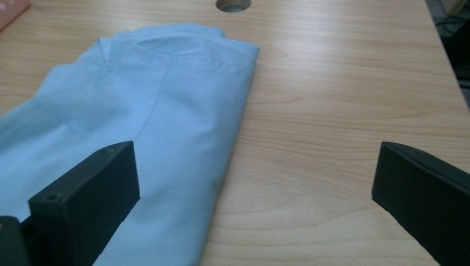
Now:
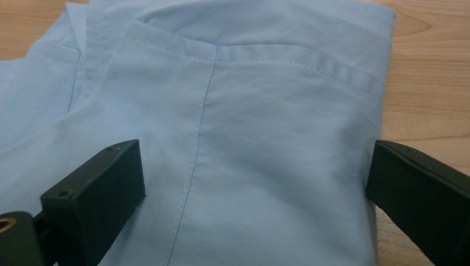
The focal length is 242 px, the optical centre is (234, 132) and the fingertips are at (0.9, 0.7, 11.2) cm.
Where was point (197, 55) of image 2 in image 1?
[162, 60]
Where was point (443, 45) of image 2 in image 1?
[290, 64]
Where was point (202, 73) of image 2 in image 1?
[163, 67]
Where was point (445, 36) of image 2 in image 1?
[292, 59]
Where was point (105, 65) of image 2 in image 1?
[117, 65]
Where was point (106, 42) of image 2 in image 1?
[119, 55]
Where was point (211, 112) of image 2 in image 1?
[166, 81]
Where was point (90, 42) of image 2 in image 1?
[111, 54]
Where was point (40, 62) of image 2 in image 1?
[83, 65]
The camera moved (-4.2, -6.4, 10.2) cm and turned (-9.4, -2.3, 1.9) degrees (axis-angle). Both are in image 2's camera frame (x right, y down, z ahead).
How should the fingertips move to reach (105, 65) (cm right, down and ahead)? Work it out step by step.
Same point in image 1: (117, 65)
Lens distortion: small
With the camera's turn undone = (117, 65) rotated by (9.4, 2.3, -1.9) degrees = (119, 26)
Shift in y = 26 - 65 = -39 px
Pixels from centre = 26 - 132 = -106 px
Depth = (focal length · move down - pixels from centre · move ahead) / shift = (242 · (-6.4) - (-106) · 10.2) / (-39) = (-1548.8 - (-1081.2)) / (-39) = -467.6 / (-39) = 12.0 cm
Right of the camera = (x - centre x) · depth / focal length = (105 - 234) · 12.0 / 242 = -6.4 cm
Down from the camera = (y - centre y) · depth / focal length = (65 - 132) · 12.0 / 242 = -3.3 cm
From the fingertips = (right, down, depth) - fingertips = (-6.4, -3.3, 12.0) - (0.9, 0.7, 11.2) = (-7.3, -4.0, 0.8) cm
Between the fingers? no
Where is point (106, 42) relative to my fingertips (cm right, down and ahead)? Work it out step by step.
Same point in image 1: (119, 55)
Lens distortion: small
With the camera's turn undone = (119, 55) rotated by (9.4, 2.3, -1.9) degrees = (120, 14)
Shift in y = 14 - 42 = -28 px
Pixels from centre = 14 - 132 = -118 px
Depth = (focal length · move down - pixels from centre · move ahead) / shift = (242 · (-6.4) - (-118) · 10.2) / (-28) = (-1548.8 - (-1203.6)) / (-28) = -345.2 / (-28) = 12.3 cm
Right of the camera = (x - centre x) · depth / focal length = (106 - 234) · 12.3 / 242 = -6.5 cm
Down from the camera = (y - centre y) · depth / focal length = (42 - 132) · 12.3 / 242 = -4.6 cm
From the fingertips = (right, down, depth) - fingertips = (-6.5, -4.6, 12.3) - (0.9, 0.7, 11.2) = (-7.4, -5.3, 1.1) cm
Between the fingers? no
